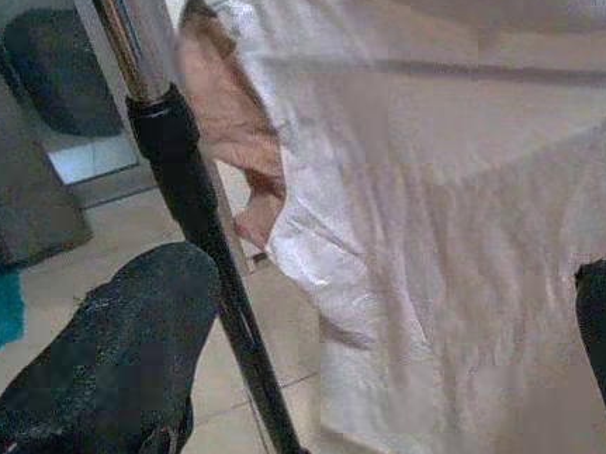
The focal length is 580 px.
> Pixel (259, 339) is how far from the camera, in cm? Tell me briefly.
Looking through the camera, pixel (259, 339) is about 40.3 cm away.
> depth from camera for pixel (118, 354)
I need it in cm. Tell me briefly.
The distance from the camera to pixel (118, 354) is 6.8 cm.
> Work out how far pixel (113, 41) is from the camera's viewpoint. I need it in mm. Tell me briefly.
Measured from the camera, pixel (113, 41) is 255 mm away.
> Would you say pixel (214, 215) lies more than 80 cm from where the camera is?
Nope.
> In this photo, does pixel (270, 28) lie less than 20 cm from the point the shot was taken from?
Nope.
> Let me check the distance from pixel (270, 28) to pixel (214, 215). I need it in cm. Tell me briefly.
A straight line from pixel (270, 28) to pixel (214, 215) would be 11.9 cm long.
